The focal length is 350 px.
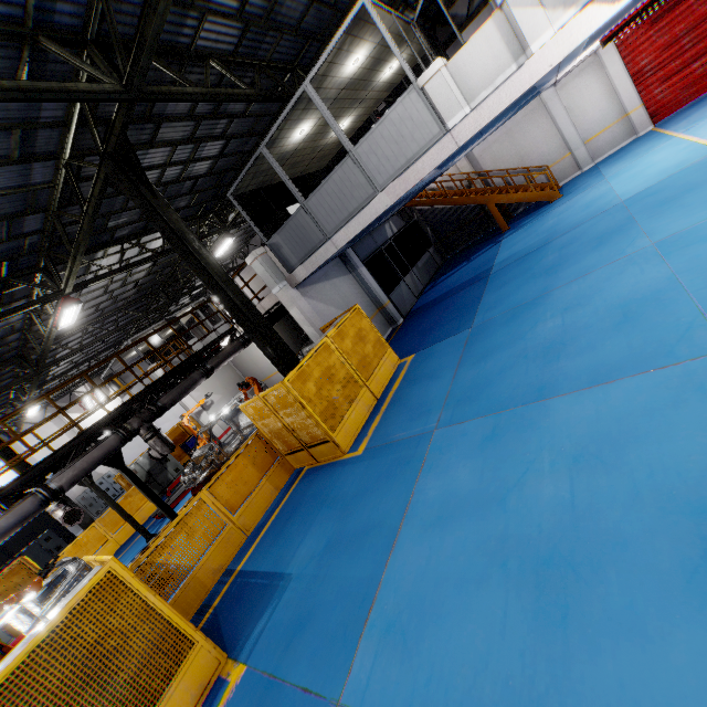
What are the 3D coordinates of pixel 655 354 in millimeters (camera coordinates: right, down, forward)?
(3940, 7, 4609)

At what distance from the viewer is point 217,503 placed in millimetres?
7727

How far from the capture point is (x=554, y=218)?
42.7 ft

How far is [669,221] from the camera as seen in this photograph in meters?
7.22

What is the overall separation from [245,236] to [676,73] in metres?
23.2

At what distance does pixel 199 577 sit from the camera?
701cm

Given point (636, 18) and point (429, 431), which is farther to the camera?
point (636, 18)

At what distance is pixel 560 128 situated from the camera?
51.3ft

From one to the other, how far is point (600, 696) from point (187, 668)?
16.4 ft

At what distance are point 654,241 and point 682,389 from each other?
4.60m

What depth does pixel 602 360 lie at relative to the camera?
5.15m

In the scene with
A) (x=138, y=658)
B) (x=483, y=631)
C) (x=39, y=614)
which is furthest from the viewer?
(x=39, y=614)

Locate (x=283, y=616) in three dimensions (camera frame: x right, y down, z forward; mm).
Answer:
(-1012, 3799, 5098)

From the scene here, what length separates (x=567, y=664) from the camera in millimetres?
2684

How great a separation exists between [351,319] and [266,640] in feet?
24.0

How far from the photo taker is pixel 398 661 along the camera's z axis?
3523 millimetres

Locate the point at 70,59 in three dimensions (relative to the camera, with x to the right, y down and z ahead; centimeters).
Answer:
(-466, -484, 581)

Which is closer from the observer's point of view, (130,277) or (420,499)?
(420,499)

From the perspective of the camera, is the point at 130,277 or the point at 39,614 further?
the point at 130,277

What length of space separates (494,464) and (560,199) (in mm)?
14290

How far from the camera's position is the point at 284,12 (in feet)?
29.4

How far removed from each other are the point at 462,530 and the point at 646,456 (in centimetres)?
212

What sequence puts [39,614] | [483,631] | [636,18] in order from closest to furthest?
[483,631] < [39,614] < [636,18]
